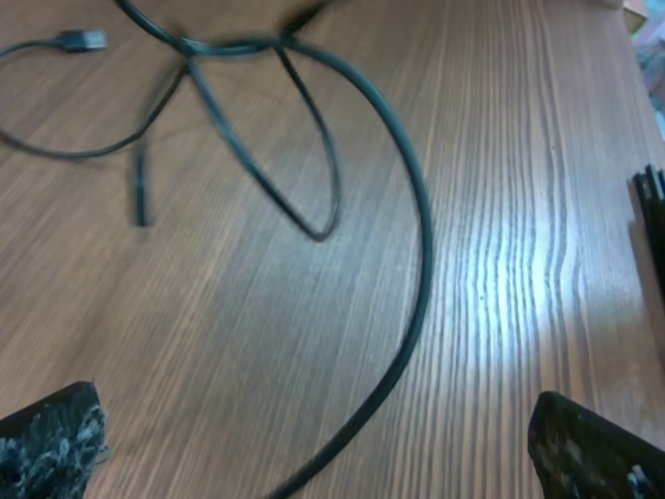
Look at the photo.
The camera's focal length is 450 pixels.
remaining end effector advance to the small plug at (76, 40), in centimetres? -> About 30.7cm, forward only.
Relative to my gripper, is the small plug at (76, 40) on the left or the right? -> Easy: left.
